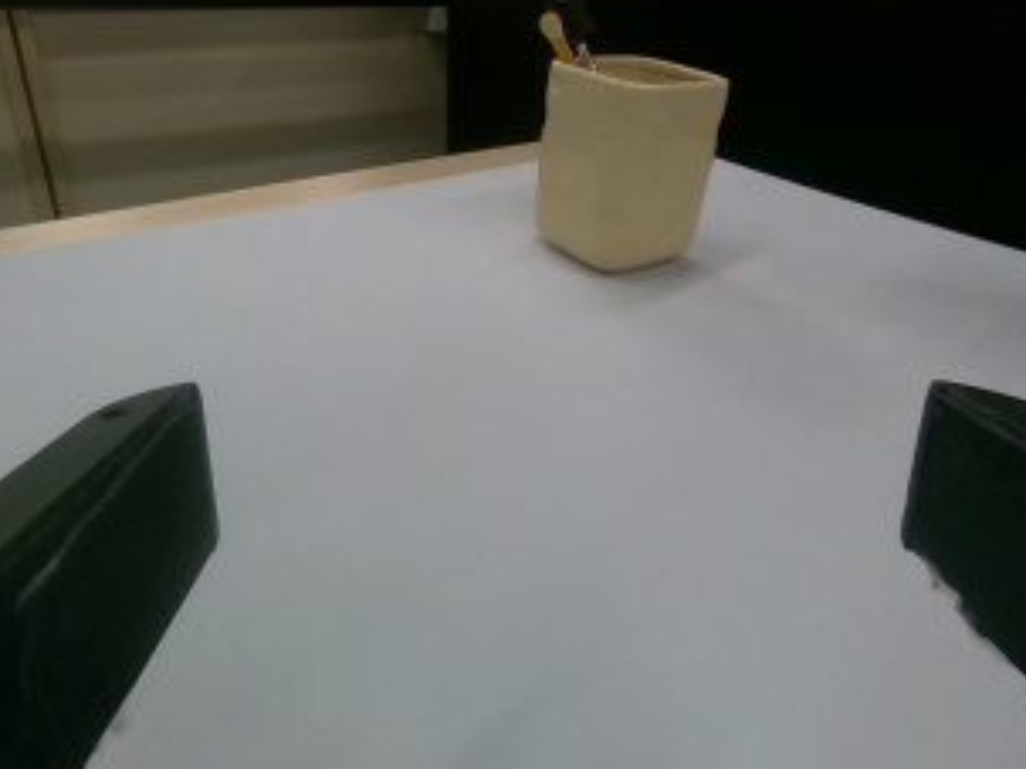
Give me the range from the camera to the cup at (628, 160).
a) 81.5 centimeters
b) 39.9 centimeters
b
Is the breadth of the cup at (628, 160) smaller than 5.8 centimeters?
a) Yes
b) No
b
